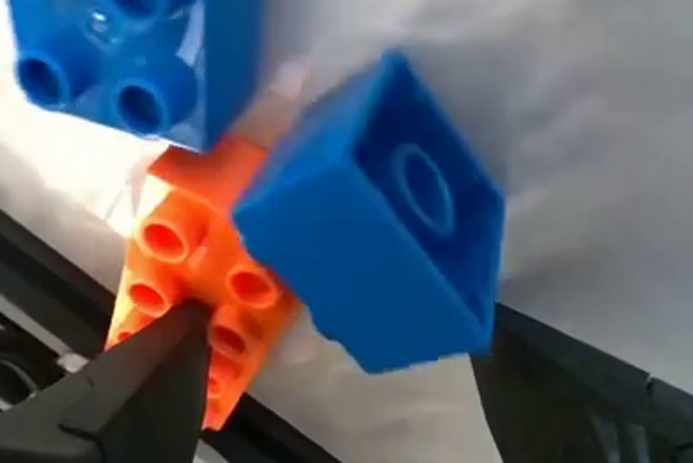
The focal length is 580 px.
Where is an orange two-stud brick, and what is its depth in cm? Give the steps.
Location: (190, 261)
Opposite edges: (127, 256), (296, 303)
Apparent size = sqrt((296 - 127)**2 + (303 - 256)**2) = 175 px
True size ~ 3.1 cm
Distance from the camera = focal length * true size / apparent size = 580 * 3.1 / 175 = 10.3 cm
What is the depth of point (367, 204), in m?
0.062
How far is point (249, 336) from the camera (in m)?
0.099
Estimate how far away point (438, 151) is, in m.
0.081
